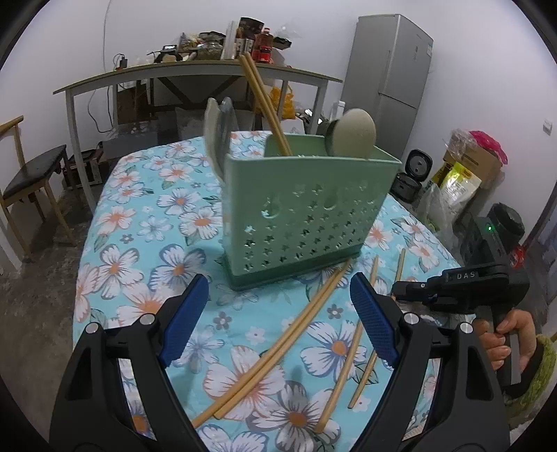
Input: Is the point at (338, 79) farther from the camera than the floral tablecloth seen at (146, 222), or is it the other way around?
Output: The point at (338, 79) is deeper.
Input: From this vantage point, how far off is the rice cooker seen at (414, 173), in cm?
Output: That's 157.0cm.
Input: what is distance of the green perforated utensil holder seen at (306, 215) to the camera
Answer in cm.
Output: Somewhere near 19.1cm.
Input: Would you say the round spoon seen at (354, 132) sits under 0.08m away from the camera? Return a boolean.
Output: false
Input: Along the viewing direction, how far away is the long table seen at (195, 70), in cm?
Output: About 58.1cm.
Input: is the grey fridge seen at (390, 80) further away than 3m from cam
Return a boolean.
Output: false
